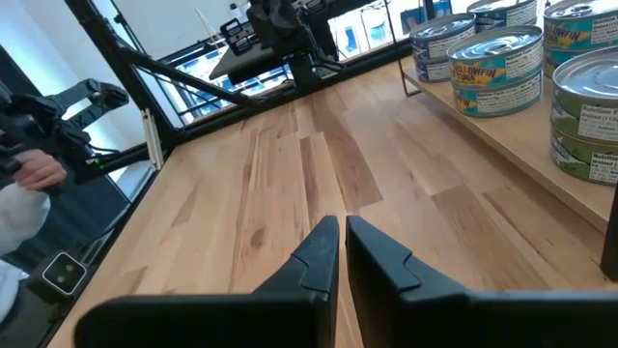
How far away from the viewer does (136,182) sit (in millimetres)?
659

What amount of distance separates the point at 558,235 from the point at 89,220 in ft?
9.14

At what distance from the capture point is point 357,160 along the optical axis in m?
0.43

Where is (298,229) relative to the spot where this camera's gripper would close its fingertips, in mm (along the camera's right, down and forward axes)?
(-30, 43, 248)

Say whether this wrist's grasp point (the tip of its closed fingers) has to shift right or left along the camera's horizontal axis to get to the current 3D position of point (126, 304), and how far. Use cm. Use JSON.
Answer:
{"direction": "left", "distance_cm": 3.2}

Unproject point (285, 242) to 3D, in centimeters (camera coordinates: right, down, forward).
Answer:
(-3.4, 7.4, 34.9)

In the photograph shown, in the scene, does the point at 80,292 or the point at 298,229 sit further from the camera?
the point at 80,292

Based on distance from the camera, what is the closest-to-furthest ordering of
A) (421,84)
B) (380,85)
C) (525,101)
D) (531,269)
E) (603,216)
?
1. (603,216)
2. (531,269)
3. (525,101)
4. (421,84)
5. (380,85)

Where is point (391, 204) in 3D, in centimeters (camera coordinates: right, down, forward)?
(8.1, 3.1, 33.8)

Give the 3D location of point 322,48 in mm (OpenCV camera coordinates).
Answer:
(16, -328, 814)

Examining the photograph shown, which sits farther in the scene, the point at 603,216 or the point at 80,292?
the point at 80,292

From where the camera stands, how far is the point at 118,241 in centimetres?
48.1

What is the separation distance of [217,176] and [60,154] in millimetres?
463

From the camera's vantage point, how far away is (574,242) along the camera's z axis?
0.773 ft

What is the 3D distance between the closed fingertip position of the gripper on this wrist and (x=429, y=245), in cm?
19.8

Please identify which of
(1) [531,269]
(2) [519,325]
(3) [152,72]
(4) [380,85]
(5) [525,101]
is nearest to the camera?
(2) [519,325]

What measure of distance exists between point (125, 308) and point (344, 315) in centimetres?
24.3

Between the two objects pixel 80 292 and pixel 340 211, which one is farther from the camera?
pixel 80 292

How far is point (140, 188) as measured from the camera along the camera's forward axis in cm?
62.5

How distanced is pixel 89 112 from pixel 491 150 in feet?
2.80

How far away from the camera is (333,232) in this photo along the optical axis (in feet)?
0.30

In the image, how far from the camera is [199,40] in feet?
9.13

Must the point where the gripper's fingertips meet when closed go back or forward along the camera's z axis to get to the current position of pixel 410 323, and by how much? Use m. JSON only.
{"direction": "back", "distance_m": 0.057}

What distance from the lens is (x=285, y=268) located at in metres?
0.07

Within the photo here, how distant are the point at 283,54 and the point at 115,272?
0.52 m

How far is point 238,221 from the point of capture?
0.41 m

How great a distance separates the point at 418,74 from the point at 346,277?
1.057 feet
